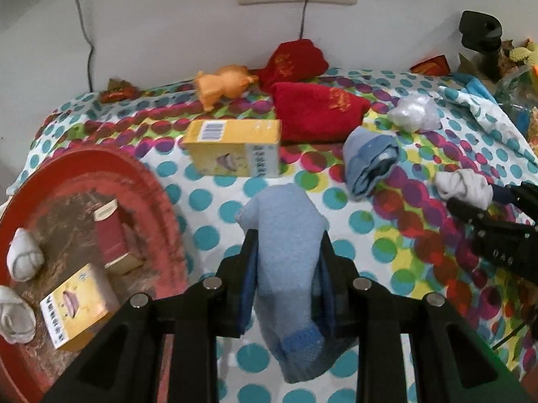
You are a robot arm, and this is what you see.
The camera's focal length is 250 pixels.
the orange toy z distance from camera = 0.29 m
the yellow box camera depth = 0.21 m
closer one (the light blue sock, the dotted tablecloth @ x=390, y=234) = the light blue sock
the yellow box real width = 0.06 m
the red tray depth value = 0.23 m
